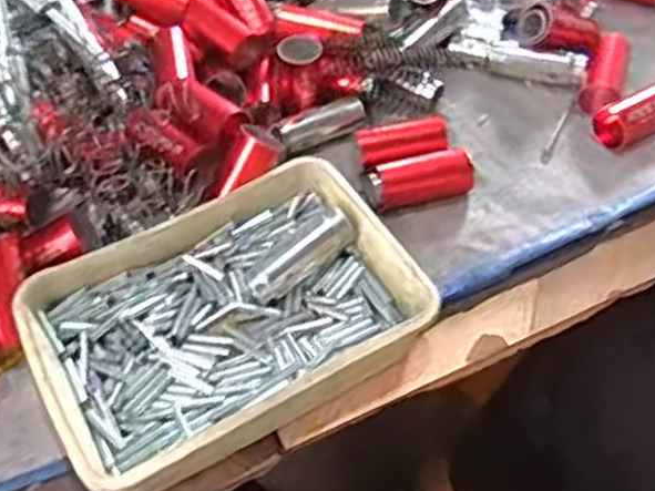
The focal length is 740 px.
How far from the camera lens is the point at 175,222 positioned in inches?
17.42

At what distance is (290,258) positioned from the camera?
1.385ft

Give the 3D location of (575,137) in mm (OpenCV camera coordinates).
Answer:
(176, -76, 525)

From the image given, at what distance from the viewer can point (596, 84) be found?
53.3 cm

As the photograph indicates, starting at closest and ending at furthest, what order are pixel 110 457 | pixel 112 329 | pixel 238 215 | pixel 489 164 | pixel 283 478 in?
pixel 110 457
pixel 112 329
pixel 238 215
pixel 489 164
pixel 283 478

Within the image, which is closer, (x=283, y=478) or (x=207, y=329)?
(x=207, y=329)

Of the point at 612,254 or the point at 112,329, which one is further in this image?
the point at 612,254

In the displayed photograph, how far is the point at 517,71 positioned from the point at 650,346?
219 mm

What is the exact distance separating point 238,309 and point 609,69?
322mm

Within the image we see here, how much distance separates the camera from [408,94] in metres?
0.535

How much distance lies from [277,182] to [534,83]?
229mm

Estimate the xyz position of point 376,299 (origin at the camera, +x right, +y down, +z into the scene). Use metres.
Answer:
(0.028, 0.031, 0.429)

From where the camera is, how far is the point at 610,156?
0.510m

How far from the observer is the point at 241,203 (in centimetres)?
45.1

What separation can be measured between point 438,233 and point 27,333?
25.5 centimetres

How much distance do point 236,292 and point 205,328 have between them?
29 mm

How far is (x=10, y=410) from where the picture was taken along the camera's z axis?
40.0 cm

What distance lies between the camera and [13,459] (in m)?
0.377

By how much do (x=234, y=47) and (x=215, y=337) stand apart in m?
0.216

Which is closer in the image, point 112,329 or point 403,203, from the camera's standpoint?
point 112,329

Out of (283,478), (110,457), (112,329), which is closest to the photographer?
(110,457)

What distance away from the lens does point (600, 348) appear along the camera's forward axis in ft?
1.685

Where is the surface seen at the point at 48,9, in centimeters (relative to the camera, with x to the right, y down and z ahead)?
(-19.1, -16.1, 49.1)
